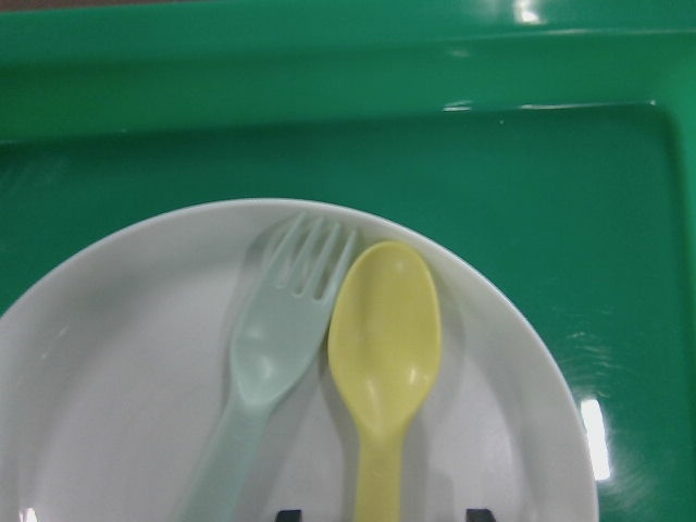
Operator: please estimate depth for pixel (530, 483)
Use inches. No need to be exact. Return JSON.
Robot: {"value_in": 6}
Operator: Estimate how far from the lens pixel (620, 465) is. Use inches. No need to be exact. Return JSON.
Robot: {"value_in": 7}
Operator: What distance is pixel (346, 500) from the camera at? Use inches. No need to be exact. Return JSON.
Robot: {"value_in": 6}
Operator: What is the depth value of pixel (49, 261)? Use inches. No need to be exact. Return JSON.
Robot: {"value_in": 6}
